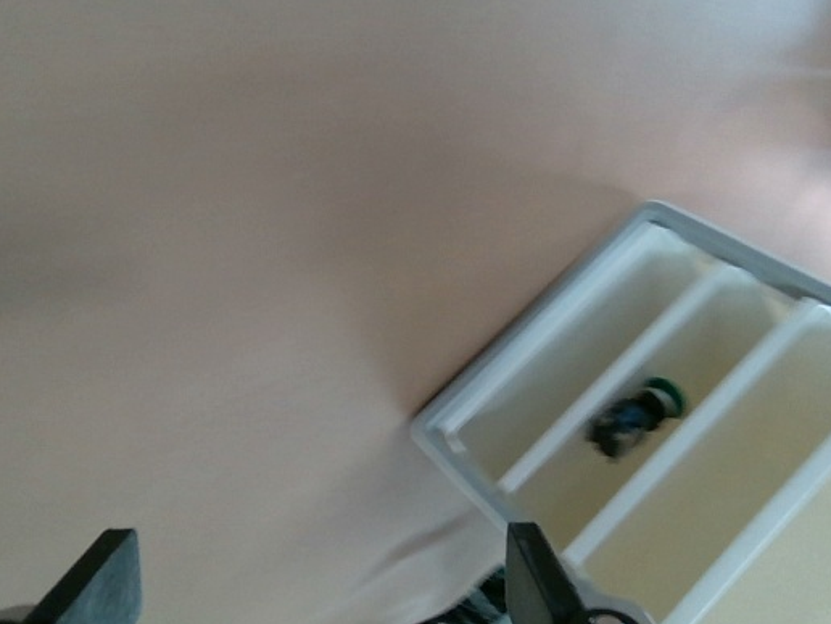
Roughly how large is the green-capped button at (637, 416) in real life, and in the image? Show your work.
Real size ~ 8.7 cm
Opposite edges: (594, 446), (678, 388)
Size in the image = sqrt((678 - 594)**2 + (446 - 388)**2) = 102 px
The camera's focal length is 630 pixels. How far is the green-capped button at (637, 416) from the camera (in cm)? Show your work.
Distance = focal length * real size / size in the image = 630 * 8.7 / 102 = 53.7 cm
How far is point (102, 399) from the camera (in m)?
0.31
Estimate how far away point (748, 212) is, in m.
0.68
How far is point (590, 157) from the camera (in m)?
0.44
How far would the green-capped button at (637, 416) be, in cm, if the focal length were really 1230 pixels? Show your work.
Distance = focal length * real size / size in the image = 1230 * 8.7 / 102 = 104.9 cm
